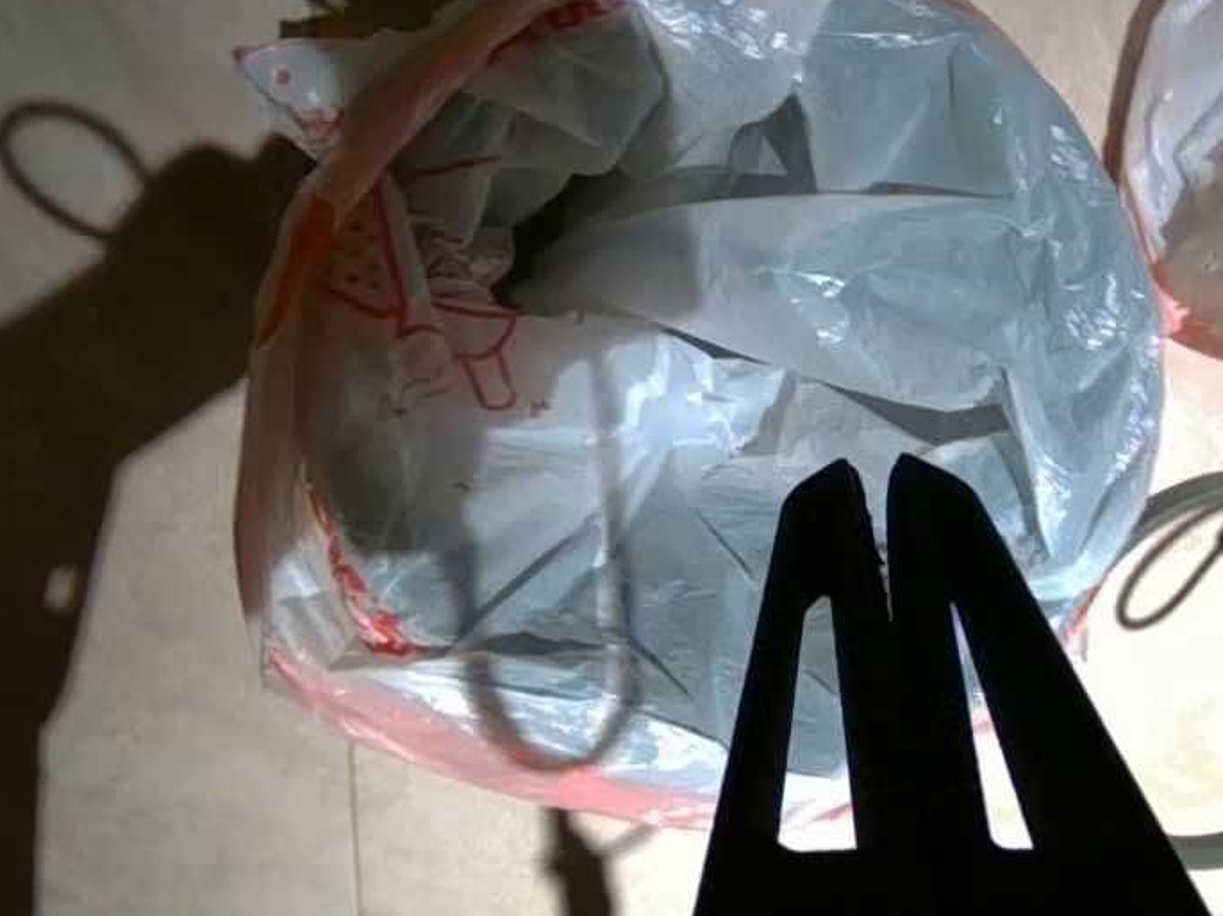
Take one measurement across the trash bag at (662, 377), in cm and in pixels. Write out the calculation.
Actual size ≈ 26.2 cm
Edges: (251, 376), (1158, 380)
Size in pixels = √((1158 − 251)² + (380 − 376)²) = 907 px
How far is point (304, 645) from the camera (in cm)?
33.9
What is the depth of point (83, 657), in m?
0.62
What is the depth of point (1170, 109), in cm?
58.4
